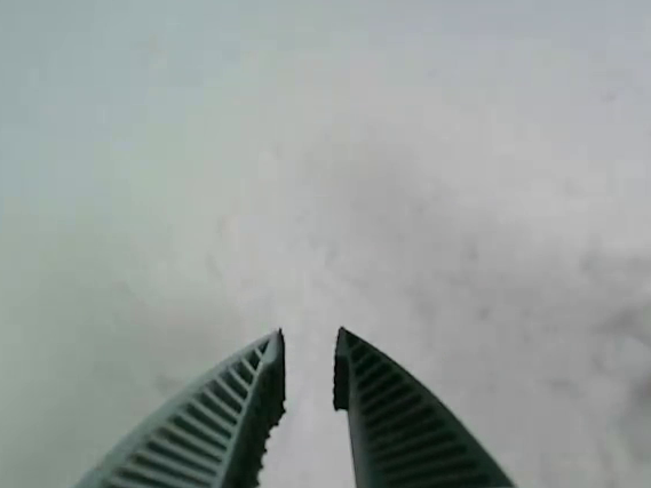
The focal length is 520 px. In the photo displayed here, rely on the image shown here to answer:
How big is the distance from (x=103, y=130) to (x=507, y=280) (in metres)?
0.193

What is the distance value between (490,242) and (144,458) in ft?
0.540

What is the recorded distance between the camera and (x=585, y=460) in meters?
0.179

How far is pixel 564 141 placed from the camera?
228 mm

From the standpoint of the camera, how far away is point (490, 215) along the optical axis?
21.9 centimetres

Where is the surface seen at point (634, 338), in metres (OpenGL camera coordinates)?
(0.112, -0.034, -0.195)

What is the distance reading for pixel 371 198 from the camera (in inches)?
8.82

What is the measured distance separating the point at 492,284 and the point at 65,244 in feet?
0.581

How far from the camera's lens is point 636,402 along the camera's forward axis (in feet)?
0.608

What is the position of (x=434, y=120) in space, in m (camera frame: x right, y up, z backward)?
(0.049, 0.056, -0.239)

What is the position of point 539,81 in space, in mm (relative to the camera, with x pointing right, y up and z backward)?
(97, 73, -241)

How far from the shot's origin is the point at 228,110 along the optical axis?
24.7 centimetres

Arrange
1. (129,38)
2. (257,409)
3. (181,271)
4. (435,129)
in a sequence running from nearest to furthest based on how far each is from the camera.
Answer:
(257,409) → (181,271) → (435,129) → (129,38)

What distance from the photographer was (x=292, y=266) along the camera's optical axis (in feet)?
0.693

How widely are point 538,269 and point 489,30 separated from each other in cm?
12.2

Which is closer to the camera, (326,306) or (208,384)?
(208,384)

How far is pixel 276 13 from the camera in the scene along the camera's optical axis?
26.8 centimetres

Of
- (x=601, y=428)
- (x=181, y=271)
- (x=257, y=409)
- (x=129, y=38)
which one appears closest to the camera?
(x=257, y=409)

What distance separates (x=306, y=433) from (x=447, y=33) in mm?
195

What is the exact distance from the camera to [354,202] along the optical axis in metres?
0.223

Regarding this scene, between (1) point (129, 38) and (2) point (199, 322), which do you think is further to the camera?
(1) point (129, 38)

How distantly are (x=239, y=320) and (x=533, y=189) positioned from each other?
132 millimetres

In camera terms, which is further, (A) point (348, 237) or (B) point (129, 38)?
(B) point (129, 38)
